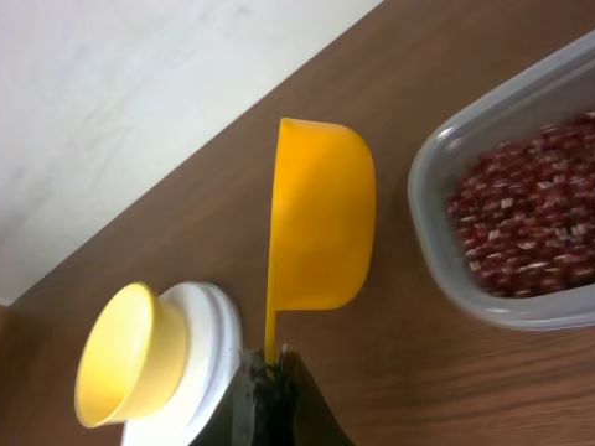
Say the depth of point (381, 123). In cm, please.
36.7 centimetres

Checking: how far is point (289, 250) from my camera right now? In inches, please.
3.9 inches

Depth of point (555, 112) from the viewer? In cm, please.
20.7 centimetres

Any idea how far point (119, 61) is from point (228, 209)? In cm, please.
23.2 centimetres

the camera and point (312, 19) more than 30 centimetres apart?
Yes

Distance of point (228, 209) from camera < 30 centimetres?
No

